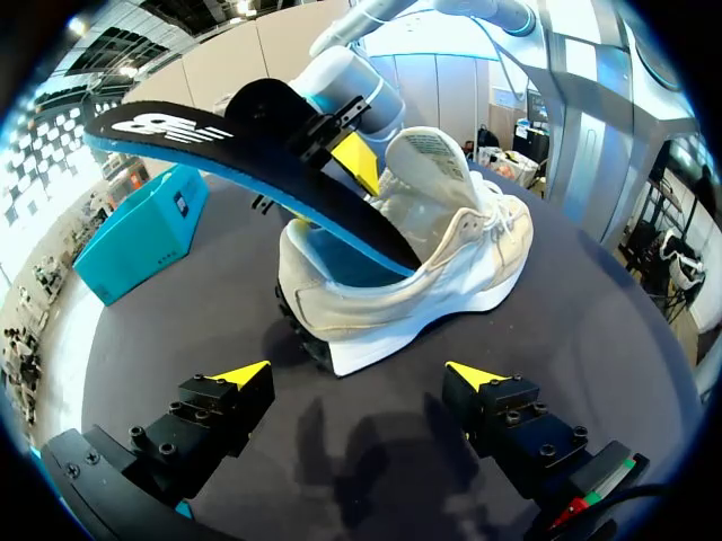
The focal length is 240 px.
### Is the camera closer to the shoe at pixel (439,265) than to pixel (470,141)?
yes

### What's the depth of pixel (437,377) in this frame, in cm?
17.8 cm

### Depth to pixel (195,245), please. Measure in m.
0.390 m

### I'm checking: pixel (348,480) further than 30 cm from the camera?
no

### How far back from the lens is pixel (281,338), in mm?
226 mm

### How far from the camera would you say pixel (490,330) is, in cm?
19.7 cm

